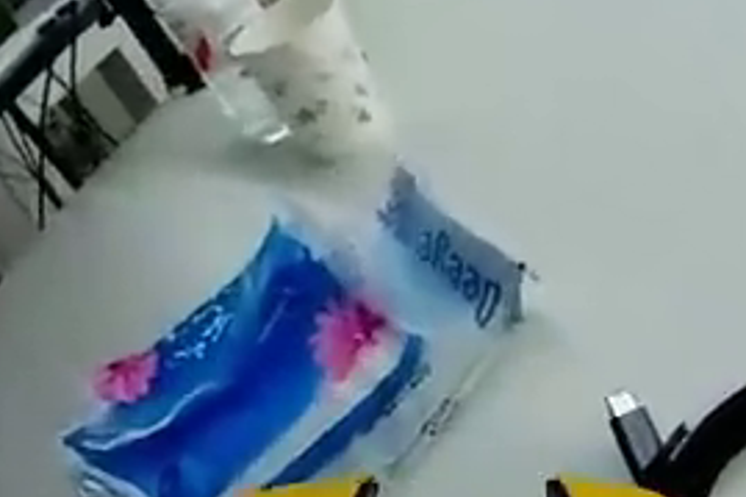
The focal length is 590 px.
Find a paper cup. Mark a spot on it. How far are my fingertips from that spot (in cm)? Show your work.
Where the fingertips would meet: at (492, 440), depth ~ 12.8 cm
Paper cup: at (295, 48), depth ~ 26.7 cm
Forward = object depth - fingertip depth = 26.7 - 12.8 = 13.9 cm
Right of the fingertips ~ -8.2 cm
Down from the fingertips ~ -12.8 cm
Straight-line distance = sqrt(forward**2 + right**2 + down**2) = sqrt(13.9**2 + (-8.2)**2 + (-12.8)**2) = 20.6 cm
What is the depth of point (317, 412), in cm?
18.6
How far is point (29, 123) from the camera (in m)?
1.213
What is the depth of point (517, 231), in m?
0.233
